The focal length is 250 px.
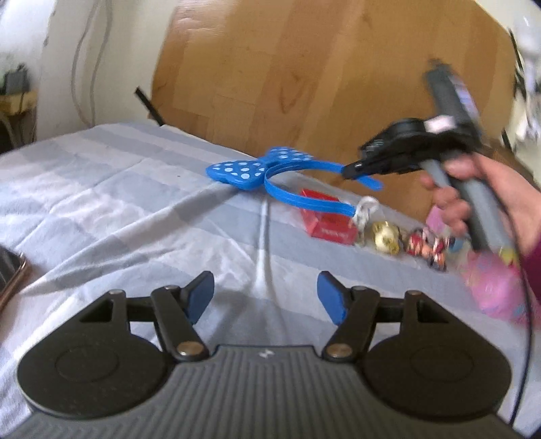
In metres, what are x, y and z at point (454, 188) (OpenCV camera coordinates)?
(0.189, -0.031, 0.199)

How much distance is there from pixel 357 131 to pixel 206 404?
17.58 inches

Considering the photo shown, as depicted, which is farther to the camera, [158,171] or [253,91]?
[253,91]

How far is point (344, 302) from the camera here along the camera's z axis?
0.10 metres

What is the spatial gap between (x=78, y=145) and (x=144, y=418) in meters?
0.38

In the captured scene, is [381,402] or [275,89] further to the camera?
[275,89]

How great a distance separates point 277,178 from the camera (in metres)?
0.39

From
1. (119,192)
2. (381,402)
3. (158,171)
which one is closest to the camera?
(381,402)

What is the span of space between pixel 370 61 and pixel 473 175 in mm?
272

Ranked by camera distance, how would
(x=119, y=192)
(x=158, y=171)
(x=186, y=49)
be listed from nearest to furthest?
(x=119, y=192), (x=158, y=171), (x=186, y=49)

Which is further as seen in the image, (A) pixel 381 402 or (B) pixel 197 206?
(B) pixel 197 206

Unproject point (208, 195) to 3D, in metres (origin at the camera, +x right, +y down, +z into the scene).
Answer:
(-0.059, -0.025, 0.257)

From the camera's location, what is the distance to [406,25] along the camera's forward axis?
28.6cm

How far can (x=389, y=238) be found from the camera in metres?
0.26

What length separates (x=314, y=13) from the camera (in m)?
0.31

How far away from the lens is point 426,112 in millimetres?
361

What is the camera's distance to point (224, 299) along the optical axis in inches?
6.13

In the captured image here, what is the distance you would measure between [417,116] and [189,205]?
410 mm

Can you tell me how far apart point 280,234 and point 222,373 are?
196 millimetres

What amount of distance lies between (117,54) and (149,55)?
0.09 m

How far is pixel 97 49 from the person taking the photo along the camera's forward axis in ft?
1.19

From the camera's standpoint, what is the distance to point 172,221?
20.3 centimetres

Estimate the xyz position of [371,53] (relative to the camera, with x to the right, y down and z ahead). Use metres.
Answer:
(0.177, -0.277, 0.327)
